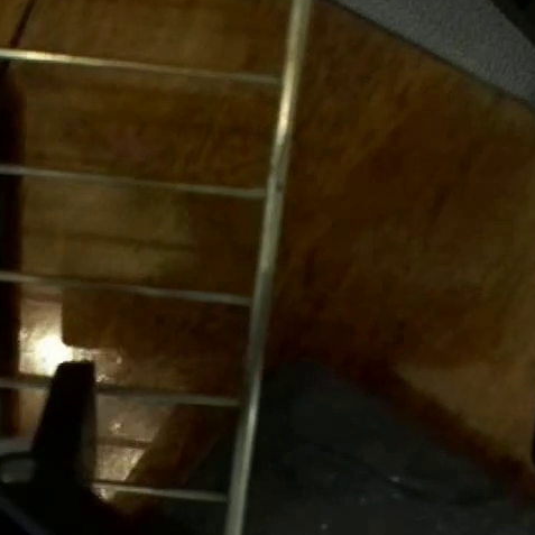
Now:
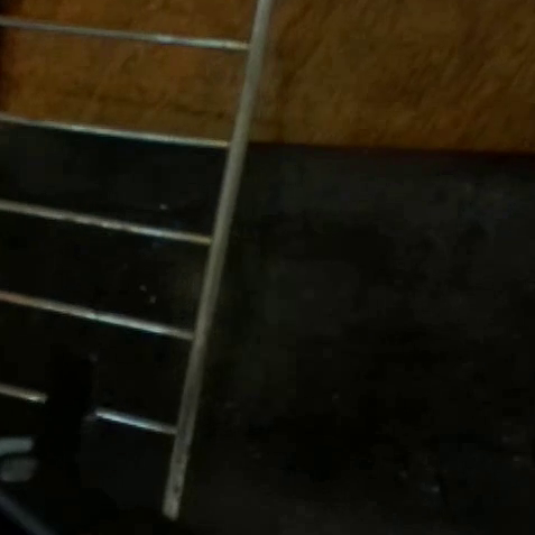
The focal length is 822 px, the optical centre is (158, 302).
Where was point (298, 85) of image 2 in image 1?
[335, 305]
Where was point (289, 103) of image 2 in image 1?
[327, 323]
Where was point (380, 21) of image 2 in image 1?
[417, 237]
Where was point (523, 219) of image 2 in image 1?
out of view
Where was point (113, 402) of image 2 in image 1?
out of view
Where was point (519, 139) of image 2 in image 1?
out of view
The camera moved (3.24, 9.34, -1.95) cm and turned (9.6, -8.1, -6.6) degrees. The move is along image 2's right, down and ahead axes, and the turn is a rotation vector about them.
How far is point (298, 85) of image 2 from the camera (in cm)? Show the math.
In image 1: (335, 305)
Lens distortion: small
Corrected for the turn = (335, 305) rotated by (-9.6, 8.1, 6.6) degrees = (456, 476)
Disparity in y = 476 - 85 = 391 px
Pixels from centre = 476 - 302 = 174 px
Depth = (focal length * move down - pixels from centre * move ahead) / disparity = (822 * 9.34 - 174 * (-1.95)) / 391 = (7677.48 - (-339.3)) / 391 = 8016.78 / 391 = 20.5 cm
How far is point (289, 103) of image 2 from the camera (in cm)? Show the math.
In image 1: (327, 323)
Lens distortion: small
Corrected for the turn = (327, 323) rotated by (-9.6, 8.1, 6.6) degrees = (446, 494)
Disparity in y = 494 - 103 = 391 px
Pixels from centre = 494 - 302 = 192 px
Depth = (focal length * move down - pixels from centre * move ahead) / disparity = (822 * 9.34 - 192 * (-1.95)) / 391 = (7677.48 - (-374.4)) / 391 = 8051.88 / 391 = 20.6 cm
